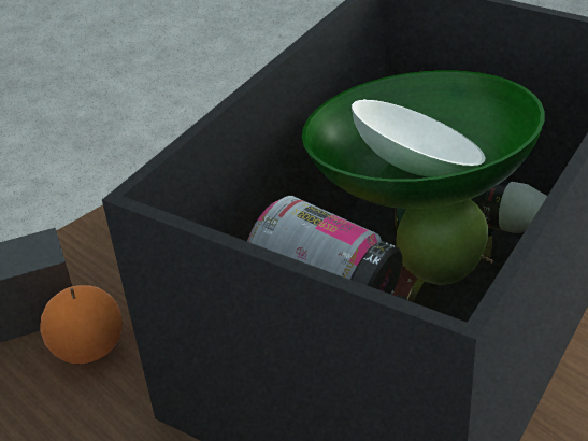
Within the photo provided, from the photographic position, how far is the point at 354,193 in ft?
2.232

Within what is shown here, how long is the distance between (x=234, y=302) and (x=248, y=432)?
0.133 meters

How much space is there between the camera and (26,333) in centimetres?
82.8

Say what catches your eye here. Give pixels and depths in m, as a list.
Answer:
- bowl (415, 137): 0.769 m

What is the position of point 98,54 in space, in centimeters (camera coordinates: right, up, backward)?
(-58.9, 50.2, -285.4)

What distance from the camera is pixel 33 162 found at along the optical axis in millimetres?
2430

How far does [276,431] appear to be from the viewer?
658 mm

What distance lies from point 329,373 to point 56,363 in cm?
31.1

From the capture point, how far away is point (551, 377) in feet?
2.459

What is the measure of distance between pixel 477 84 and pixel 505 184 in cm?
9.4

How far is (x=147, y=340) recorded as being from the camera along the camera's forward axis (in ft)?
2.235

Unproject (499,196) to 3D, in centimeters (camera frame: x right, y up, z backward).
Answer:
(17.8, 2.1, -79.8)

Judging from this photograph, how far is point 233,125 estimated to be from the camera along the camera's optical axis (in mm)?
698

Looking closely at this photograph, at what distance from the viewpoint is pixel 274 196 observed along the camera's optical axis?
78.6cm

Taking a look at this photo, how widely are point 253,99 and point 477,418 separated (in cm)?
29.8
